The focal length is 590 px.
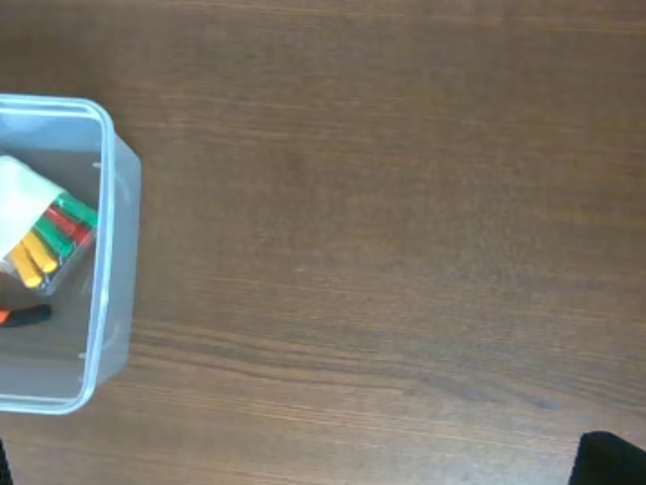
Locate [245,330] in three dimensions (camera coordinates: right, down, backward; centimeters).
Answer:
(-5.8, 6.5, -42.9)

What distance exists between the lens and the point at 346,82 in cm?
44.4

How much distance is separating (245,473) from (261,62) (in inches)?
12.03

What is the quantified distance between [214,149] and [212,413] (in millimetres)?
196

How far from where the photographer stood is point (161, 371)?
1.400ft

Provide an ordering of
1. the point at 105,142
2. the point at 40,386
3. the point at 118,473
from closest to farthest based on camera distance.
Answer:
the point at 105,142 → the point at 40,386 → the point at 118,473

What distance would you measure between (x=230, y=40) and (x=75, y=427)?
1.033ft

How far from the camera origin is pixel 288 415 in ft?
1.394

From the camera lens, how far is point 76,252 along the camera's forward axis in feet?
1.361

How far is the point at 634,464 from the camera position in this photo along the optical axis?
82mm

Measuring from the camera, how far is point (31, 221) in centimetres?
39.6

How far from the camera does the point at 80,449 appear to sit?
422mm

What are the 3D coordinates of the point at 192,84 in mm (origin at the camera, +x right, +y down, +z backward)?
(-100, -121, -443)

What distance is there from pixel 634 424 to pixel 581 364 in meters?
0.054

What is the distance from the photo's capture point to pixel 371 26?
0.447 m

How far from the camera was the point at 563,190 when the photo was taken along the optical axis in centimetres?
43.8

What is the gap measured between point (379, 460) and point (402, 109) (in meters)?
0.257

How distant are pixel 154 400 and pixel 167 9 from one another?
0.978 ft

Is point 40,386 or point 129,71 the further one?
point 129,71

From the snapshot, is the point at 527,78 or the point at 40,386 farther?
the point at 527,78

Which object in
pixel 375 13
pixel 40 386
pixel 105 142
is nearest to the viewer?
pixel 105 142

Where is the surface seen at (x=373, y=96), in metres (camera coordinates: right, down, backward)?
(0.037, -0.109, -0.443)

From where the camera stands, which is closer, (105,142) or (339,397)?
(105,142)
